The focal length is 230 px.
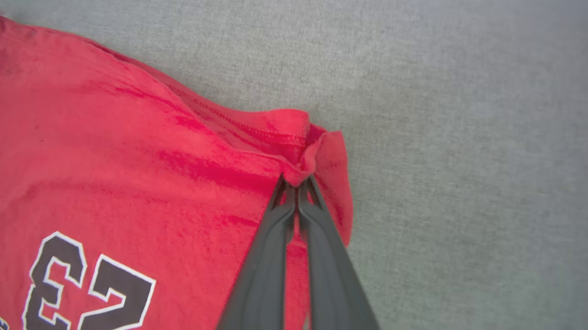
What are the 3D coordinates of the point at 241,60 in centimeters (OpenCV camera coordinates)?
(-3.5, -7.0, 15.3)

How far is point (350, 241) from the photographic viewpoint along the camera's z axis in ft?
0.43

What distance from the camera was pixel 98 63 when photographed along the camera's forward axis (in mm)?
157

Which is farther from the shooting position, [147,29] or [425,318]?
[147,29]

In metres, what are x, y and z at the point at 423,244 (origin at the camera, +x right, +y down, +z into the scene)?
(0.076, 0.048, 0.128)

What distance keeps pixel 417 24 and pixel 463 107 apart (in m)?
0.06

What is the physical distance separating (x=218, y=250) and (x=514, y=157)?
189mm

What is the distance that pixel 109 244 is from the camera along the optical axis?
145mm

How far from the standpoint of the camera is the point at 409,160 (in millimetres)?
134

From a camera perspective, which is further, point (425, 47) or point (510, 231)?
point (425, 47)

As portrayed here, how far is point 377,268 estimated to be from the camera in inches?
5.06

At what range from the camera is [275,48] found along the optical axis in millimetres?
153

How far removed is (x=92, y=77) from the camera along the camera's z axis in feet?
0.52

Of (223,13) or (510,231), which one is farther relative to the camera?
(223,13)

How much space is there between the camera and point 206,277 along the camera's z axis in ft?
0.45

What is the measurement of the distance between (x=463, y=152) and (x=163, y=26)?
22.3 cm

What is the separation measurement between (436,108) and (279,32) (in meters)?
0.12

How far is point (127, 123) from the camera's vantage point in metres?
0.15

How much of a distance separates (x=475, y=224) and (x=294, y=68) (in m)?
0.15

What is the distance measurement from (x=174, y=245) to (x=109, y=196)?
0.06m

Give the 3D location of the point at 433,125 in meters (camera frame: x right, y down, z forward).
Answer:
(0.086, -0.023, 0.136)
